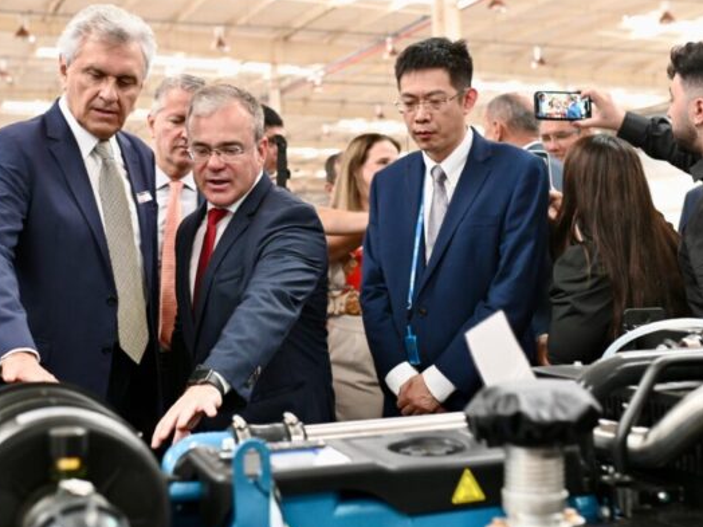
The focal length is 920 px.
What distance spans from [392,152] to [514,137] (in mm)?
457

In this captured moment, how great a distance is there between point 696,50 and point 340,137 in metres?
14.2

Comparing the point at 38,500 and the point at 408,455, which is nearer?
the point at 38,500

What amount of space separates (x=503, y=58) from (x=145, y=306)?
390 inches

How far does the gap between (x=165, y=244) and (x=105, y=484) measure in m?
1.41

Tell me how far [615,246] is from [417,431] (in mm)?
1198

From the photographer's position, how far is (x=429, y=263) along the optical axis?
211 cm

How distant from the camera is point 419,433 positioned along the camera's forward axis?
1.03 metres

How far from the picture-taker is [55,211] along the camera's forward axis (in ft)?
5.61

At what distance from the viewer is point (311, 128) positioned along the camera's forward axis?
1547 cm

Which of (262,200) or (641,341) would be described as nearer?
(641,341)

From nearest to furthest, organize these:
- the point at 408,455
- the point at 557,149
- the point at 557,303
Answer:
1. the point at 408,455
2. the point at 557,303
3. the point at 557,149

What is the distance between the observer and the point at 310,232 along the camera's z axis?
181 centimetres

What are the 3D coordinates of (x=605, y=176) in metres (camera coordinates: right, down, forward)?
(0.59, -0.20, 2.17)

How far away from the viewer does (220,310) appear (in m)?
1.76

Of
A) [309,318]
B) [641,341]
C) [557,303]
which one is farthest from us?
[557,303]

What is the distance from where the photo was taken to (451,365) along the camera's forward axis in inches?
79.9

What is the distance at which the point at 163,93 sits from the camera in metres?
2.49

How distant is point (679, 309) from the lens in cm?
215

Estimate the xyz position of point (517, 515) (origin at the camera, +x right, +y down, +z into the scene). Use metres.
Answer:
(0.13, 0.20, 0.73)

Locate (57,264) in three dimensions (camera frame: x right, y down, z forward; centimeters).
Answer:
(-55, 0, 171)

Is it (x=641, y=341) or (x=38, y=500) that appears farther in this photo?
(x=641, y=341)

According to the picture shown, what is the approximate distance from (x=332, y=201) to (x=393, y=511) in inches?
89.5
